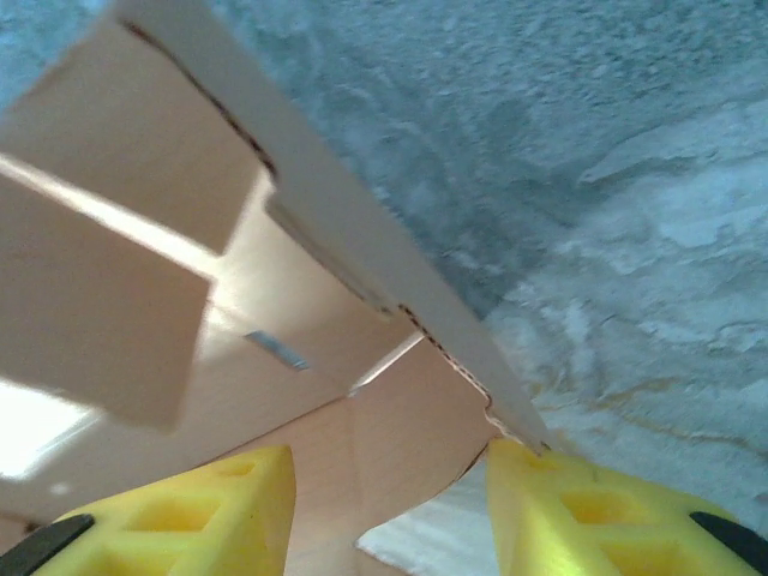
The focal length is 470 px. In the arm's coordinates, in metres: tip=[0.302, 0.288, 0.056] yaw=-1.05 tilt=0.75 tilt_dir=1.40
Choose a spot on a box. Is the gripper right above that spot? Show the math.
Box: pixel (379, 372)
Where the gripper would land: (472, 422)
Gap right in the picture ≈ -0.025 m
Gap up in the picture ≈ 0.012 m
Picture right, in the arm's axes = (cos(yaw), sin(yaw)) = (cos(-1.05), sin(-1.05)) = (0.498, -0.867)
Picture up, in the arm's axes = (-sin(yaw), cos(yaw)) = (0.867, 0.498)
Move = gap right · picture right + gap up · picture up = -0.025 · (0.498, -0.867) + 0.012 · (0.867, 0.498) = (-0.002, 0.028) m
New position = tip + move = (0.302, 0.288) + (-0.002, 0.028) = (0.300, 0.316) m
Length of the move = √((-0.002)² + 0.028²) = 0.028 m
Lined up (within 0.02 m)? 0.028 ≥ 0.02, so no
